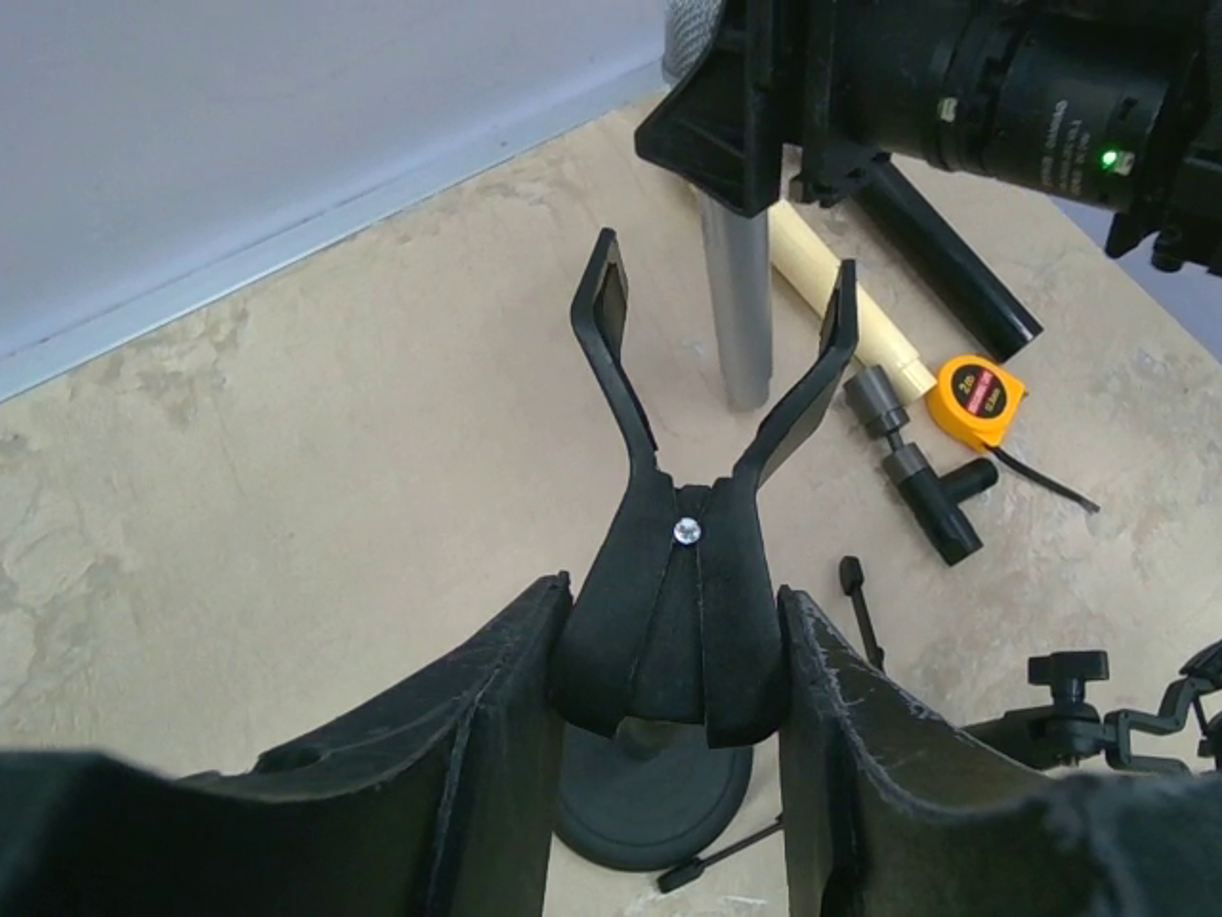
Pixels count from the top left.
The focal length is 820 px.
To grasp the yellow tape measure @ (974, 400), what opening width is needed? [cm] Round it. Looks like 6 centimeters.
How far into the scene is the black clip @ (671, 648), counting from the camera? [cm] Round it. It's roughly 12 centimeters from the lens.
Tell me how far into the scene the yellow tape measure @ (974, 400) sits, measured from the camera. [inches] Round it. Around 21 inches.
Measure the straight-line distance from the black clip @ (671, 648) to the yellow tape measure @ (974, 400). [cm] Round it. Just about 45 centimeters.
